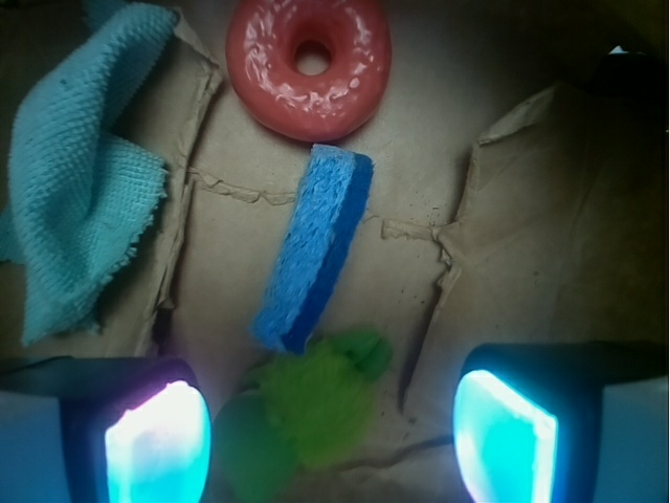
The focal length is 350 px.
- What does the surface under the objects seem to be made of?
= Brown cardboard or paper
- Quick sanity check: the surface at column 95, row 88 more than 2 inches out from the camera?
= yes
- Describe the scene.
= A shiny red donut-shaped object, a blue sponge-like block, a teal textured cloth and a blurry green object lie on a torn, creased brown surface. Two gripper fingers with brightly glowing tips reach in from the lower left and right.
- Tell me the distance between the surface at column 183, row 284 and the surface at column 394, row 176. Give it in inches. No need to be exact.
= 3
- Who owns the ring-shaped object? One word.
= Unknown
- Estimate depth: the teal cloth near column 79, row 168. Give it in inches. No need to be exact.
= 3
